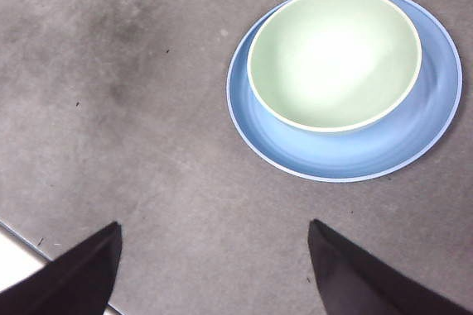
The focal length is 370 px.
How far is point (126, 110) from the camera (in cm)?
41.7
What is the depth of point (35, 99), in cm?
46.0
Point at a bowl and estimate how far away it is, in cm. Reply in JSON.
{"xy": [334, 58], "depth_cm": 37.6}
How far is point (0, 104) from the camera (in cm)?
47.3
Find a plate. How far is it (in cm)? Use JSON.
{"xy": [340, 157], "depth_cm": 33.3}
